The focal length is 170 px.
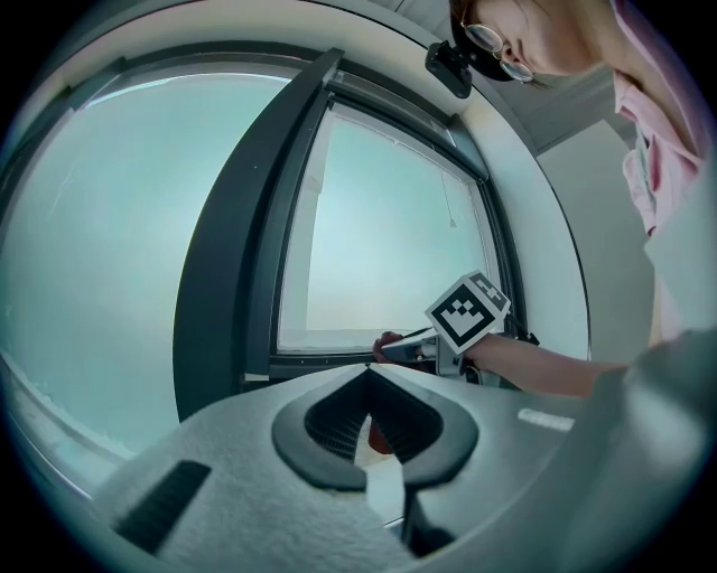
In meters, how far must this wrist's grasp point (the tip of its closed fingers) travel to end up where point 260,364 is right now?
0.171

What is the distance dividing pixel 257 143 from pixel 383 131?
0.513 metres

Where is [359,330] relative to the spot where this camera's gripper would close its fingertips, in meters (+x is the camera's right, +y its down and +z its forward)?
(-0.015, 0.044, 0.237)

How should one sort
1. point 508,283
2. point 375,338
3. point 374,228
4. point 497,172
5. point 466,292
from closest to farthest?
point 466,292, point 375,338, point 374,228, point 508,283, point 497,172

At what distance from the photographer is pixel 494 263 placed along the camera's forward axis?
61.6 cm

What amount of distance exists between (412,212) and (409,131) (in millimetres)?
343

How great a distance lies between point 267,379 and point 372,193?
0.477 m

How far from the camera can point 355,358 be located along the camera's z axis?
271 millimetres

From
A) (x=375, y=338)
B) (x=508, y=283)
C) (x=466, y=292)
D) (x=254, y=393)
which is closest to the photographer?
(x=254, y=393)

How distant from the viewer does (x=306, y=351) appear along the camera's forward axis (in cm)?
27.5

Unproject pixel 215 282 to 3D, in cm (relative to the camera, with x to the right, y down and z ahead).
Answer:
(-17.3, -0.2, 16.3)

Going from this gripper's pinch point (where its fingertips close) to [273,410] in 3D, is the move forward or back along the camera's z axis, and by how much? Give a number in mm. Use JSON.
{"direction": "back", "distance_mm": 54}

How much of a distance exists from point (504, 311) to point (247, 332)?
30.8 cm

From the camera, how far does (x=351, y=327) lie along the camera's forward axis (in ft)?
1.120

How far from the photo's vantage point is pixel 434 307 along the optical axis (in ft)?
0.619

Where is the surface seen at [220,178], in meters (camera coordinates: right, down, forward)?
(-0.206, -0.154, 0.178)

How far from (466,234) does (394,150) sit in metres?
0.428

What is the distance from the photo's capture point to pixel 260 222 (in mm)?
216

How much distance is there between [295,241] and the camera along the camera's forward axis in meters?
0.324

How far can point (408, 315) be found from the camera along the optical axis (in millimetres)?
405

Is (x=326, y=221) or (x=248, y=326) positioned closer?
(x=248, y=326)

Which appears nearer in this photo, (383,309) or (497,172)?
(383,309)

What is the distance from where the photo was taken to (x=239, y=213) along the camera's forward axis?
18.6cm

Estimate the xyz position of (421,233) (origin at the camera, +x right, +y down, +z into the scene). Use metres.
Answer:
(0.178, -0.154, 0.483)

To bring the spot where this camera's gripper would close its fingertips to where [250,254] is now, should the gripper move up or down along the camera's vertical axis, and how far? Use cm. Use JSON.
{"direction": "up", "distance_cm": 9.3}

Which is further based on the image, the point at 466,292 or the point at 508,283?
the point at 508,283

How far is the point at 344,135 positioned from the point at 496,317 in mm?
619
